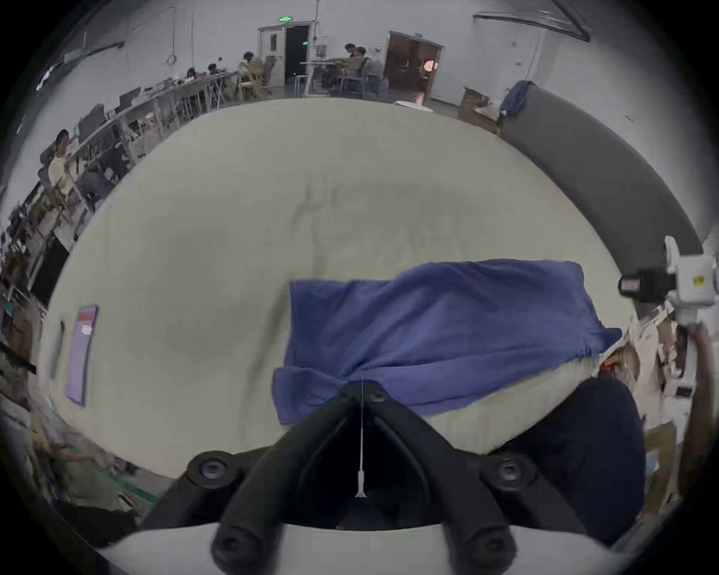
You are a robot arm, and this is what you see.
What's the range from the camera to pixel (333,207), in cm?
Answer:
That's 31.5 centimeters.
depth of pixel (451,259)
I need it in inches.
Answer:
Around 11.5 inches.
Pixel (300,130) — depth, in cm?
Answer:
About 50.5 centimeters.
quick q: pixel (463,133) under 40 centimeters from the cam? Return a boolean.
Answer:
False
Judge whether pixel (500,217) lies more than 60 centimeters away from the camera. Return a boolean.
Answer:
False
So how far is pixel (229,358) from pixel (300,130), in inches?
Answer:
Around 24.7 inches.
